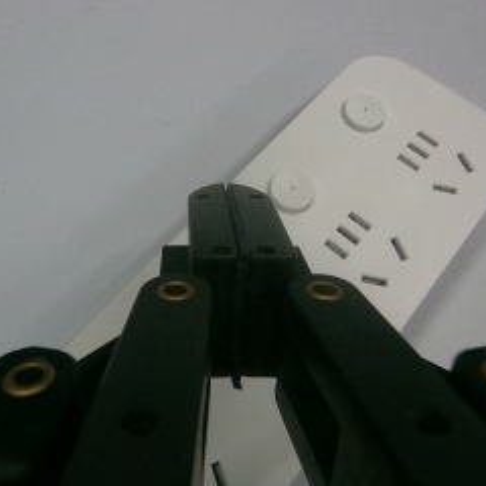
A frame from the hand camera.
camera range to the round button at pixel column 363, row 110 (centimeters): 16
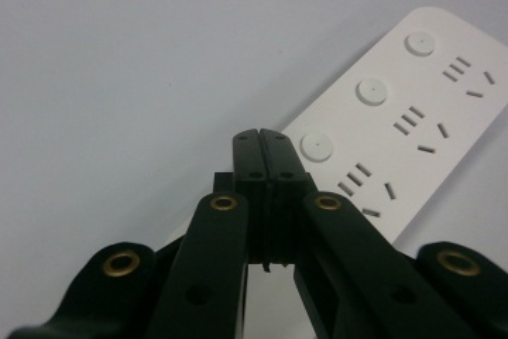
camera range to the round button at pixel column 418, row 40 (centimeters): 16
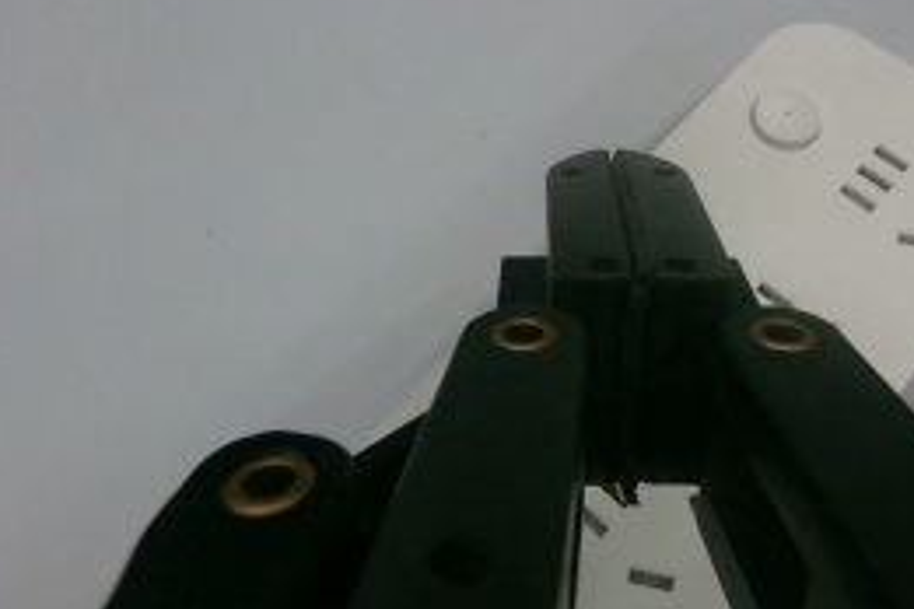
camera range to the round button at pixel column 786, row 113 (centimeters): 17
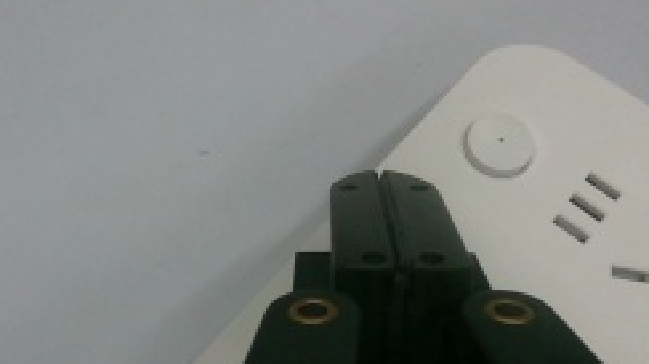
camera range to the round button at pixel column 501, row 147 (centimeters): 13
